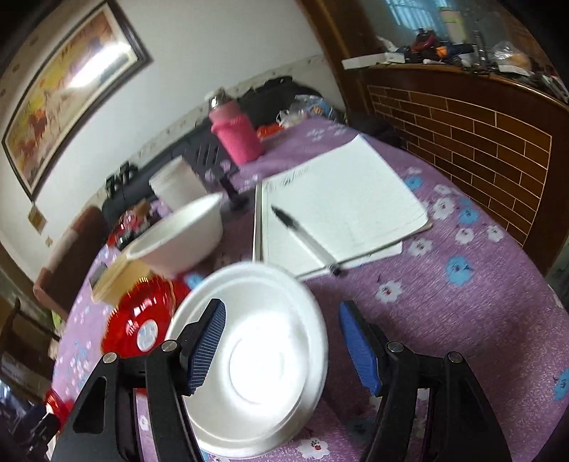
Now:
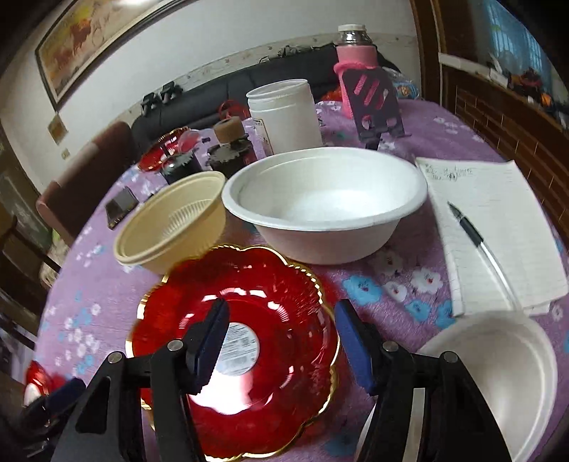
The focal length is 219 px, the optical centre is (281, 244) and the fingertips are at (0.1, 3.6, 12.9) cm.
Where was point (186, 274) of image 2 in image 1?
[126, 302]
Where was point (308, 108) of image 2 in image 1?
[186, 178]
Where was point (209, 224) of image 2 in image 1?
[134, 268]
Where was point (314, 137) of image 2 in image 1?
[199, 195]
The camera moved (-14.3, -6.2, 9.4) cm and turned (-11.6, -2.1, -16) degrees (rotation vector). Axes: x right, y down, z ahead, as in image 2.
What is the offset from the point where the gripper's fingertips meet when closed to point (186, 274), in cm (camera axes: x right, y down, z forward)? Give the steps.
Match in image 1: (126, 302)
Lens distortion: significant, but it mostly cancels in the depth
Corrected for the turn = (126, 302) rotated by (11.6, 2.1, 16) degrees = (136, 214)
Parallax in y = 214 - 274 = -60 px
Pixels from centre = 214 - 244 = -30 px
Depth = (focal length * move down - pixels from centre * move ahead) / parallax = (219 * (-6.2) - (-30) * 9.4) / (-60) = (-1357.8 - (-282)) / (-60) = -1075.8 / (-60) = 17.9 cm
Right of the camera: about -8.4 cm
Down from the camera: about 2.6 cm
Offset = (right, down, depth) - fingertips = (-8.4, 2.6, 17.9) - (0.1, 3.6, 12.9) = (-8.5, -1.0, 5.0) cm
Would the fingertips close on that exact spot? no
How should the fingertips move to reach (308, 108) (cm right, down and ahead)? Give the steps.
Match in image 1: (186, 178)
Lens distortion: too large to triangulate
Depth: about 22.8 cm
Right of the camera: about 3.3 cm
Down from the camera: about -16.7 cm
Offset = (right, down, depth) - fingertips = (3.3, -16.7, 22.8) - (0.1, 3.6, 12.9) = (3.2, -20.3, 9.9) cm
Would the fingertips close on that exact spot? no
